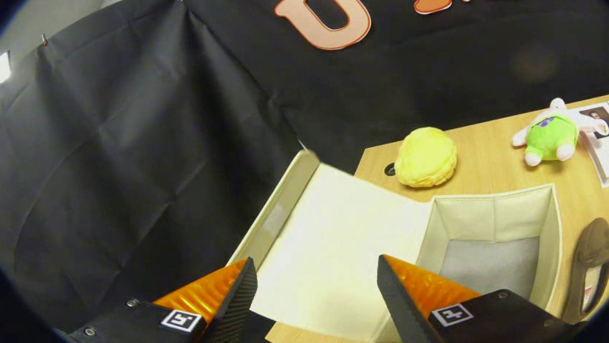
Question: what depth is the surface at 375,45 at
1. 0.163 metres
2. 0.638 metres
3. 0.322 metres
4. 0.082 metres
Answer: 2. 0.638 metres

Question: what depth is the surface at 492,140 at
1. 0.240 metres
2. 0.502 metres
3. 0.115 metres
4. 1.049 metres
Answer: 2. 0.502 metres

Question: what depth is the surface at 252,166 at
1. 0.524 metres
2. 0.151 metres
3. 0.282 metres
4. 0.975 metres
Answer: 4. 0.975 metres

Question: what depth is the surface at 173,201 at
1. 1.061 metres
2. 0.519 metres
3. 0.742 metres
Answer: 3. 0.742 metres

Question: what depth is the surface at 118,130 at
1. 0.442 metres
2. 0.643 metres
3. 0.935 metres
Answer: 2. 0.643 metres

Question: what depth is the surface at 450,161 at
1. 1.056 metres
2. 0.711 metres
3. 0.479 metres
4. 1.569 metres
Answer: 3. 0.479 metres

